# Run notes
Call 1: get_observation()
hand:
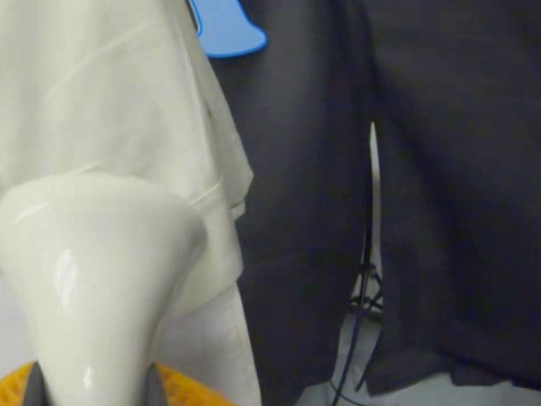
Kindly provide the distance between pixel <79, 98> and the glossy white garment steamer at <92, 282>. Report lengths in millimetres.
about 117 mm
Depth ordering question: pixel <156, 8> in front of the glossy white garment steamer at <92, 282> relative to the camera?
no
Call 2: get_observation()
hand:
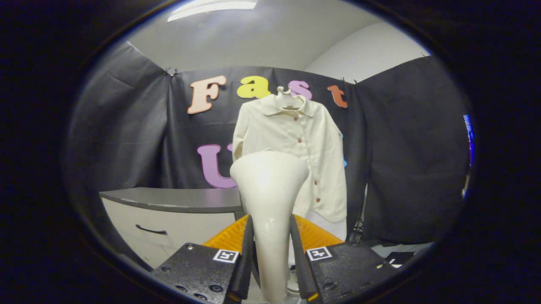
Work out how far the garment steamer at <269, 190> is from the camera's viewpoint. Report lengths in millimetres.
about 139 mm
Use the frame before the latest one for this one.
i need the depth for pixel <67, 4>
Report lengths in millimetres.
about 168 mm
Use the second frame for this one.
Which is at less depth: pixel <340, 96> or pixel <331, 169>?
pixel <331, 169>
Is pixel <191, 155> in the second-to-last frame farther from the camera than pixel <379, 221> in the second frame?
no
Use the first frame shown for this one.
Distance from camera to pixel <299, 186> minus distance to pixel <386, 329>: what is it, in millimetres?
about -241 mm
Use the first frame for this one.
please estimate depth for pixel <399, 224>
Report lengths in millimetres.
about 884 mm
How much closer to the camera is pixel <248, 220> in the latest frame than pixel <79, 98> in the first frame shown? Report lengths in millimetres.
47 mm
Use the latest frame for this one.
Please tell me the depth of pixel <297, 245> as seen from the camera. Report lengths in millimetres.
about 80 mm
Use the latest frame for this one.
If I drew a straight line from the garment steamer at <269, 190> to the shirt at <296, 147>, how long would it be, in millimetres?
about 360 mm
